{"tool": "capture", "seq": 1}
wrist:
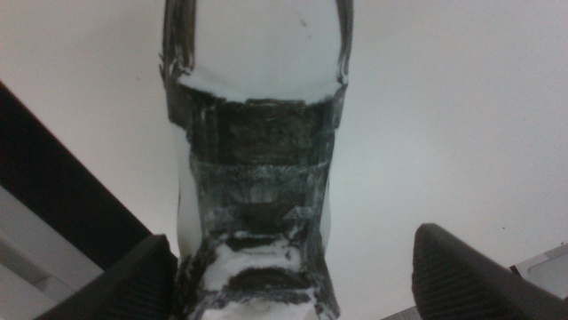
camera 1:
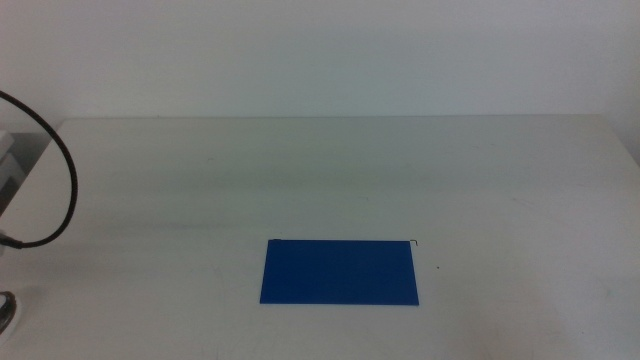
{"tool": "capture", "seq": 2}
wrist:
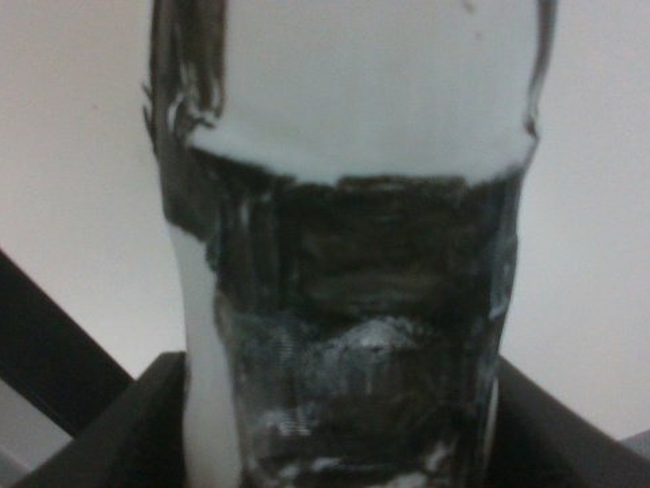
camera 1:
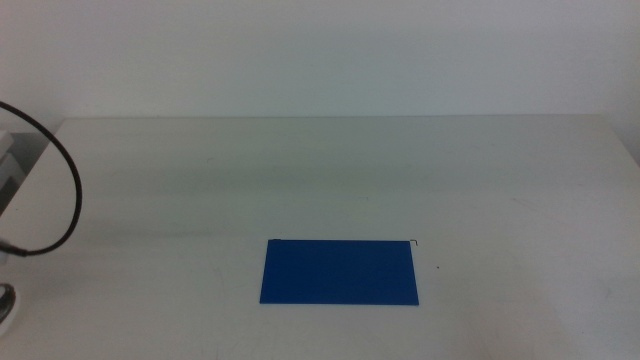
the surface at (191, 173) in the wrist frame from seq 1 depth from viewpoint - 9 centimetres
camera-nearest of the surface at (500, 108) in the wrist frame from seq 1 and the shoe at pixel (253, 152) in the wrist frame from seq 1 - the shoe at pixel (253, 152) in the wrist frame from seq 1
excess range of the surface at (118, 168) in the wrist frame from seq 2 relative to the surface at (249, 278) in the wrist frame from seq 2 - 6 centimetres
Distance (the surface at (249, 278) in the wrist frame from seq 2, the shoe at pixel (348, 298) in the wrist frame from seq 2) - 1 centimetre
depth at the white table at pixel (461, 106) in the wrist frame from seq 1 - 17 centimetres
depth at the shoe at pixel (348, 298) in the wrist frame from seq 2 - 7 centimetres
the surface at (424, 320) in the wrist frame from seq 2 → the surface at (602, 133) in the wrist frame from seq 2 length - 10 centimetres
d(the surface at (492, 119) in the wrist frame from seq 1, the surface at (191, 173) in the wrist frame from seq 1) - 14 centimetres
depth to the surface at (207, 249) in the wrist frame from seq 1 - 9 centimetres
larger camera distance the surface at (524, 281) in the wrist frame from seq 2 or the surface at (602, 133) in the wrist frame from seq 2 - the surface at (524, 281) in the wrist frame from seq 2
